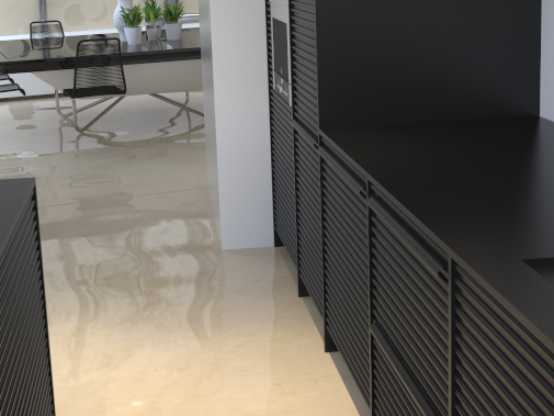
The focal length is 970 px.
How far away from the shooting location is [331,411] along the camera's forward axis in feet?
10.6

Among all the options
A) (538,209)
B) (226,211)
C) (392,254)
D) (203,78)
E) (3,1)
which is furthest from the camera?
(3,1)

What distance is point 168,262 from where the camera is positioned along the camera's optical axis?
4.85m

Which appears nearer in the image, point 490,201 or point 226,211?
point 490,201

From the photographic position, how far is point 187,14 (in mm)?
11808

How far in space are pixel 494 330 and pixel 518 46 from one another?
6.30ft

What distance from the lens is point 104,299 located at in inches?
172

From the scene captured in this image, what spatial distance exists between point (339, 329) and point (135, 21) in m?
5.87

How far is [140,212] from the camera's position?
584 centimetres

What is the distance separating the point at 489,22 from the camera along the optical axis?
3.49m

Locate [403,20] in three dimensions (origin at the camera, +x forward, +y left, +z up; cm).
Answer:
(344, -45, 66)

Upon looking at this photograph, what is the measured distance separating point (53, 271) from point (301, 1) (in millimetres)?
1923

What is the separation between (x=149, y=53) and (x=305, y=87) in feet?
14.5

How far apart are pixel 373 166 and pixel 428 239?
654 millimetres

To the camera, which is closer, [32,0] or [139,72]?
[139,72]

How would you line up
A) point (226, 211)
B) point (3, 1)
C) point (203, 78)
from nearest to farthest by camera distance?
point (226, 211) < point (203, 78) < point (3, 1)

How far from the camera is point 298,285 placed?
429 cm

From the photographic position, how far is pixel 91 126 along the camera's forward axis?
29.5 ft

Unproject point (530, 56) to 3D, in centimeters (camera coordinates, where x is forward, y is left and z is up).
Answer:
(354, -91, 55)

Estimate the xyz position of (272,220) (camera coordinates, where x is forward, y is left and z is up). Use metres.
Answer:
(5.04, 0.02, -0.06)

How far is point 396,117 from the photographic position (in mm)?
3527

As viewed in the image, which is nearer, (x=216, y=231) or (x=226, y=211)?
(x=226, y=211)

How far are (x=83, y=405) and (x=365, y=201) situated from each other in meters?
1.24
